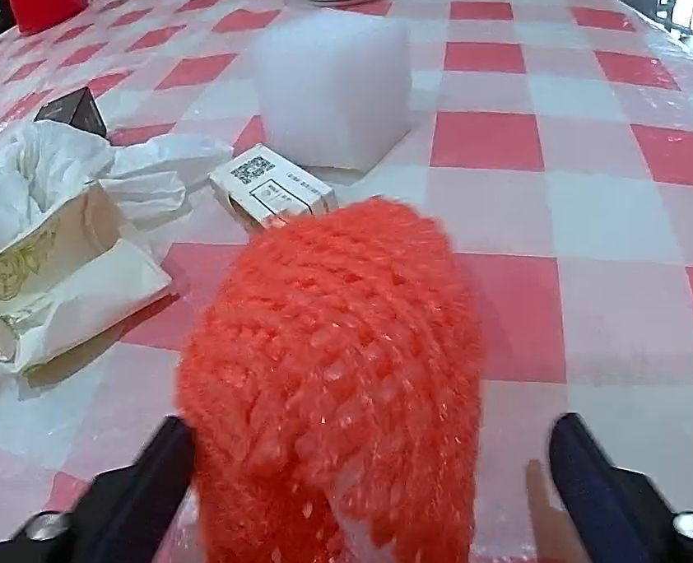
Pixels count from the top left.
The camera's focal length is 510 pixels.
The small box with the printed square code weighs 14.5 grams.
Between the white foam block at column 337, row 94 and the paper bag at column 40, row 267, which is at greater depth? the white foam block
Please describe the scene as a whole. A table is covered with a red-and-white checked cloth, and a fuzzy orange-red knitted item is in the foreground between two dark gripper fingers. Behind it are a white block and a small white box with a printed square code. Crumpled white and cream paper-like material lies on the left, near a small dark box.
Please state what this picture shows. The picture shows a fuzzy orange-red knitted item between two dark gripper fingers, above a red-and-white checked tablecloth with several other objects on it.
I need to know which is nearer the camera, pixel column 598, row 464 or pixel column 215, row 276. pixel column 598, row 464
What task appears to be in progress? The gripper appears to be handling a knitted item.
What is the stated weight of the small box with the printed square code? 14.5 grams
